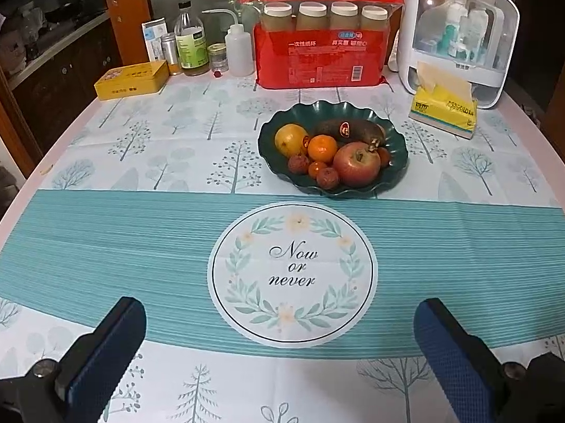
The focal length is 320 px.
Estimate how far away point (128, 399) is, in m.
0.27
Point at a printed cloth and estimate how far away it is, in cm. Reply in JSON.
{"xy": [122, 232], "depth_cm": 42.1}
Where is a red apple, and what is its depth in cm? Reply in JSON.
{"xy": [358, 163], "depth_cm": 41.5}
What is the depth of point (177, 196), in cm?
46.3
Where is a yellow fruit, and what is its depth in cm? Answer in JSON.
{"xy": [290, 139], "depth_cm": 47.0}
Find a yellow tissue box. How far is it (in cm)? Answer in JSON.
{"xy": [442, 110], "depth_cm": 53.2}
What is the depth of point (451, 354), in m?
0.08
